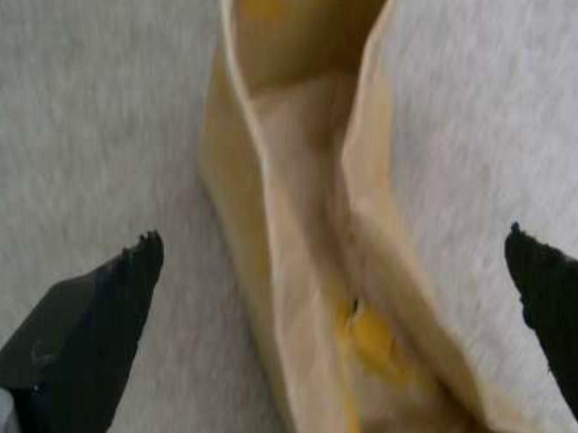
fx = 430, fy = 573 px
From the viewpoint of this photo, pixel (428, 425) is 16.4 cm away.
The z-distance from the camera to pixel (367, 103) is 14.3 cm.
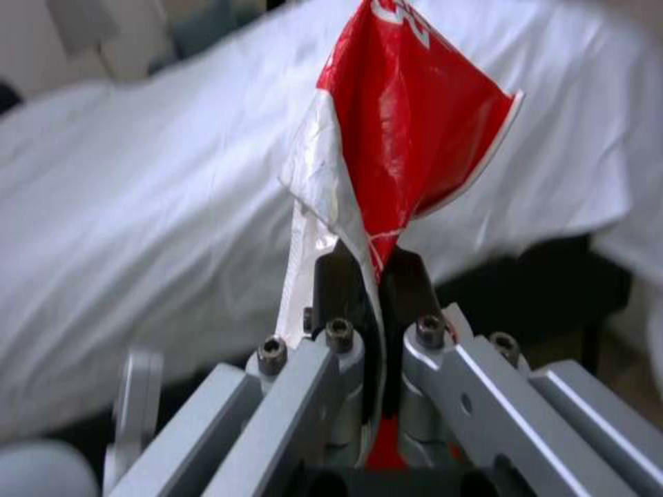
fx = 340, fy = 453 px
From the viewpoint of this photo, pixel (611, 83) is 37.9 cm away.
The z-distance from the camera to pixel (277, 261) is 43.7 cm.
